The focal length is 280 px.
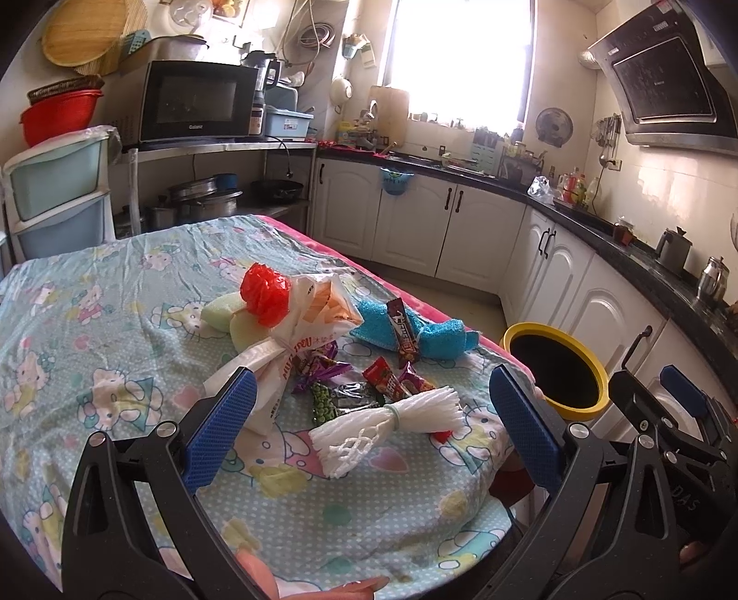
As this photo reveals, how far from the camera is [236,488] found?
0.168 meters

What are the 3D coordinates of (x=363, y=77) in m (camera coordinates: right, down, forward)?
(-0.041, -1.632, 1.694)

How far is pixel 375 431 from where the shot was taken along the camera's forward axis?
203 millimetres

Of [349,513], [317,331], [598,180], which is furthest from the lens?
[598,180]

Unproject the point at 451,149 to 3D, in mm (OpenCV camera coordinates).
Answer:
(595, -1034, 1801)

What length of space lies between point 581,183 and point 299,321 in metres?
1.905

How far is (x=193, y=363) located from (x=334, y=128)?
2.035m

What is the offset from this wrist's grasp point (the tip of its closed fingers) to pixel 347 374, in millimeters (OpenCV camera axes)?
(-23, 53, 171)

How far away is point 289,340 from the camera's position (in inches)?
9.90

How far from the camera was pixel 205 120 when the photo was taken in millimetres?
654

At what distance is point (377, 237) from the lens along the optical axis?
5.551 ft

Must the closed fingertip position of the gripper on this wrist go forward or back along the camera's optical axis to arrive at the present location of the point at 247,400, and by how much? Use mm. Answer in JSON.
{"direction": "back", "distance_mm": 33}

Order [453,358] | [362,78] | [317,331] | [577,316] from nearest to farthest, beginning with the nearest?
[317,331] → [453,358] → [577,316] → [362,78]

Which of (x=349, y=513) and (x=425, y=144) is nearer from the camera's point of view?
(x=349, y=513)

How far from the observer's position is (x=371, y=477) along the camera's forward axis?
204mm

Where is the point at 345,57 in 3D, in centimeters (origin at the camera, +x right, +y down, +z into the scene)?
(-17.0, -171.4, 153.8)

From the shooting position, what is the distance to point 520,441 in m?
0.077

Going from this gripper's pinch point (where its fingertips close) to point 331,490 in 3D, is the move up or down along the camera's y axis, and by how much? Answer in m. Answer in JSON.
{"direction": "down", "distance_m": 0.123}

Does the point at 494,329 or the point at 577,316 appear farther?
the point at 494,329

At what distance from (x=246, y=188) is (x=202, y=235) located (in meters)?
1.120

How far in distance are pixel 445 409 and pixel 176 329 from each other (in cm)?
33.3

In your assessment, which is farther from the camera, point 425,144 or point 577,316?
point 425,144

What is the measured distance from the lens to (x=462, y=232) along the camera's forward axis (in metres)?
1.532

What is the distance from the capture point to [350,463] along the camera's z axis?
17.6 cm

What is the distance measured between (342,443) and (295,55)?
6.949ft

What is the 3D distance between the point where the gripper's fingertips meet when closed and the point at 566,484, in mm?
100

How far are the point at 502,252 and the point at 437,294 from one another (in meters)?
0.474
